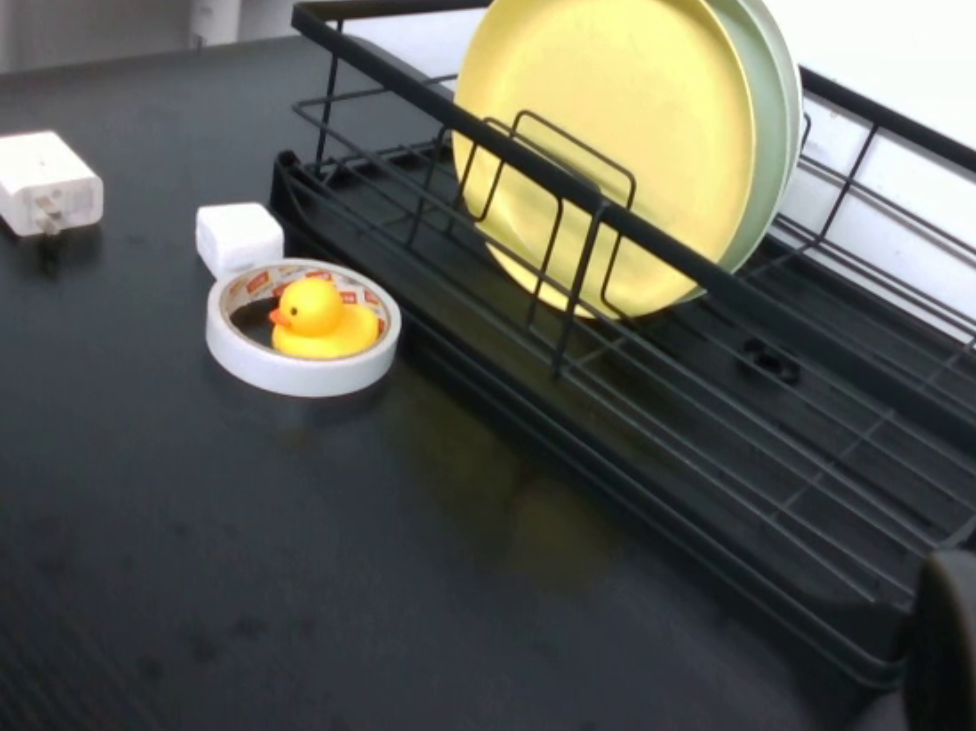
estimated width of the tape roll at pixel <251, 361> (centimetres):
9.1
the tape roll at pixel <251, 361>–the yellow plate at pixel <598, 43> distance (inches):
9.8
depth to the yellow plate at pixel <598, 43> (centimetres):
57.9
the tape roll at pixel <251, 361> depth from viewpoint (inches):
19.6
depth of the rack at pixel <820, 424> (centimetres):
57.6
